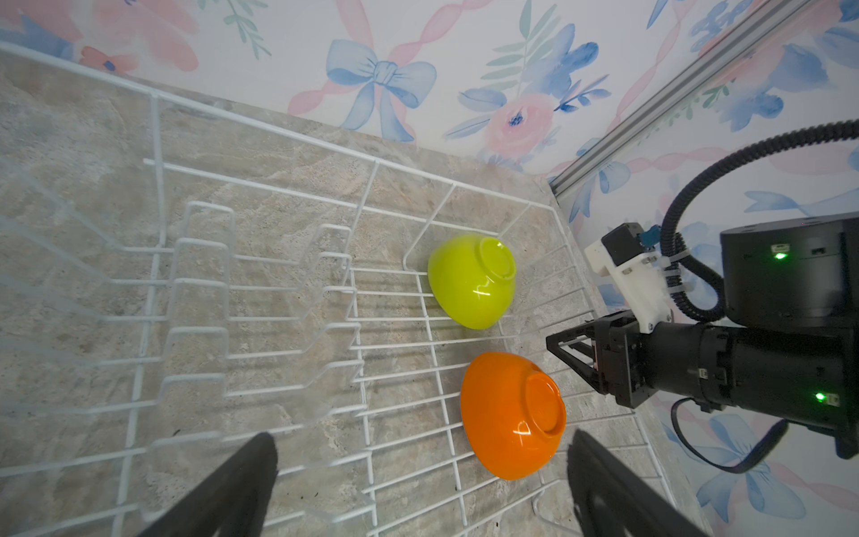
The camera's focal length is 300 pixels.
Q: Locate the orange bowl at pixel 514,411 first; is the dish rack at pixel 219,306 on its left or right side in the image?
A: Left.
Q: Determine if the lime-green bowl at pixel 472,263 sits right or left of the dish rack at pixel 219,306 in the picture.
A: Right.
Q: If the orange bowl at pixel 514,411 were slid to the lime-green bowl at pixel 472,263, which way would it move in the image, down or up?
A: Up.
